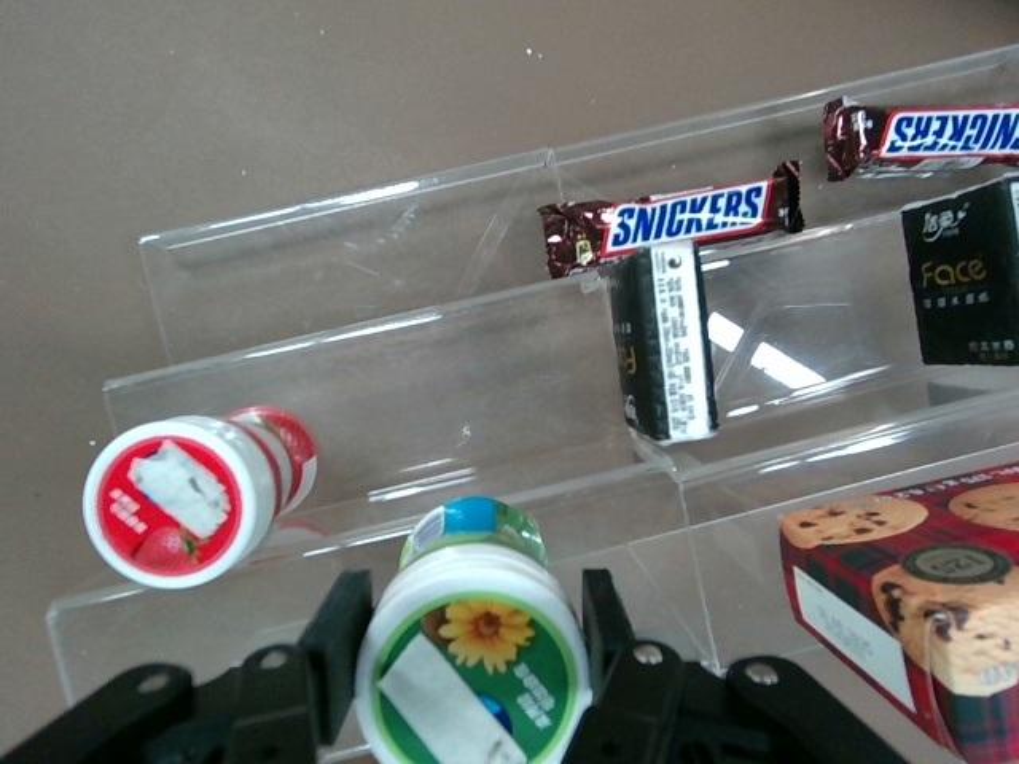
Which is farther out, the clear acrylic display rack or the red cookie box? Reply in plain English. Of the two, the clear acrylic display rack and the red cookie box, the farther is the clear acrylic display rack.
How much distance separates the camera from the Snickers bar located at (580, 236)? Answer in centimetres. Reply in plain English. The distance from the camera to the Snickers bar located at (580, 236) is 33 cm.
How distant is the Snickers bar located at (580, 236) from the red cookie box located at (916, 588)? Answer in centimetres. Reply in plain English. Straight-line distance, the red cookie box located at (916, 588) to the Snickers bar located at (580, 236): 23 cm.
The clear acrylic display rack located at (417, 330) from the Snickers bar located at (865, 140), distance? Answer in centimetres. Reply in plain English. distance from the clear acrylic display rack located at (417, 330) to the Snickers bar located at (865, 140) is roughly 27 cm
